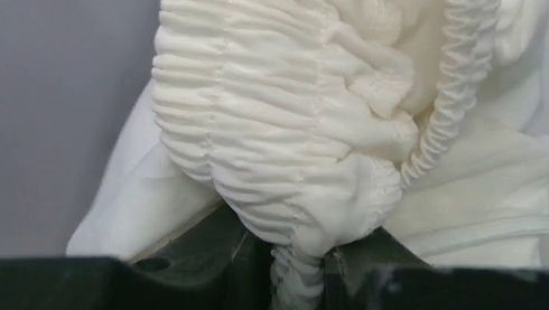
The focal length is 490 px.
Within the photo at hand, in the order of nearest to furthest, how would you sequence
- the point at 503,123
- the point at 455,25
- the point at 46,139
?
1. the point at 455,25
2. the point at 503,123
3. the point at 46,139

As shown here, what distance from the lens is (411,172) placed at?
0.299 feet

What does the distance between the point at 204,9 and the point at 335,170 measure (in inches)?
1.41

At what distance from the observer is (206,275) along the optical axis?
68 millimetres

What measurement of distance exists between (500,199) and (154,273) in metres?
0.097

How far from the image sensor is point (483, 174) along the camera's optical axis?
0.408ft

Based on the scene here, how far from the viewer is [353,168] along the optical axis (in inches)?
3.35

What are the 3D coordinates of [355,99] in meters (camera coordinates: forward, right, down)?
(0.087, 0.015, -0.010)

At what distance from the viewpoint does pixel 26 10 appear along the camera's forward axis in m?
0.367

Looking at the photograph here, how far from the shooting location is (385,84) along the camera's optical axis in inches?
3.51

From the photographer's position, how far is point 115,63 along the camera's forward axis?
506 mm

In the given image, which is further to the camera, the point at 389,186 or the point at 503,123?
the point at 503,123

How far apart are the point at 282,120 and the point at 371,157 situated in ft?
0.060

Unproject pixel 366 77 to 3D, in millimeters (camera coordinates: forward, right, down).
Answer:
(89, 17, -15)

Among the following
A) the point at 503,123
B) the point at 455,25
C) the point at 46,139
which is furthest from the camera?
the point at 46,139

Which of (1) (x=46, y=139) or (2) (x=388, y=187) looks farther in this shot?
(1) (x=46, y=139)

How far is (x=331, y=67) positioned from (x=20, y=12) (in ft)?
1.137

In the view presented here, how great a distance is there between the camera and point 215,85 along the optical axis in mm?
85

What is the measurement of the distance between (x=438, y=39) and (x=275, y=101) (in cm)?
3.5

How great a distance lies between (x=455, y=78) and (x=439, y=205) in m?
0.051

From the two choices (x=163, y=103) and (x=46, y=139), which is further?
(x=46, y=139)

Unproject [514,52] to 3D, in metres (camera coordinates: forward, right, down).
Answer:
(0.101, 0.053, -0.023)

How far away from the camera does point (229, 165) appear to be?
84 millimetres
